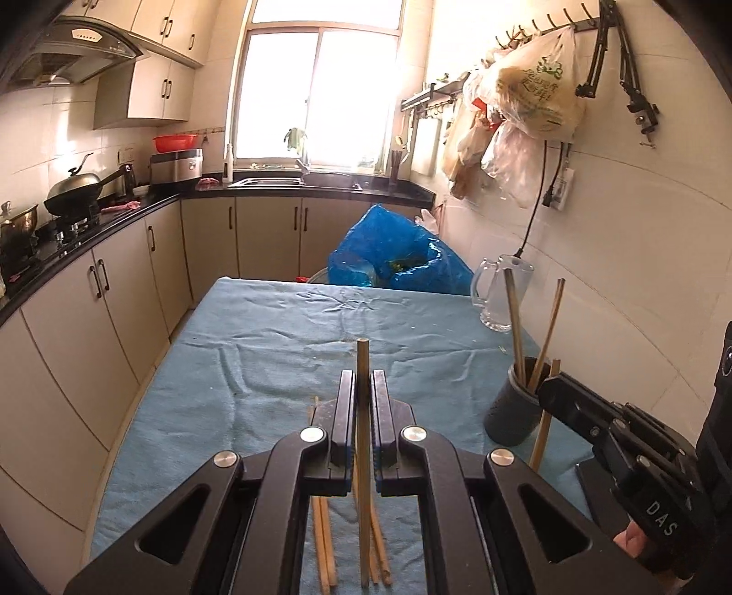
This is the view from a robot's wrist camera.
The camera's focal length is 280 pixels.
lens-to-point at (x=306, y=440) distance (mm) = 77
greater camera distance (the point at (x=224, y=186), the point at (x=508, y=296)) = point at (x=224, y=186)
the point at (x=469, y=165) camera depth (mm) = 896
distance between the point at (x=331, y=82) and the point at (x=508, y=296) (mm) = 2030
the point at (x=409, y=238) depth (mm) = 876
the point at (x=508, y=288) depth value (mm) = 277
the point at (x=331, y=82) distance from viewpoint (mm) = 1505
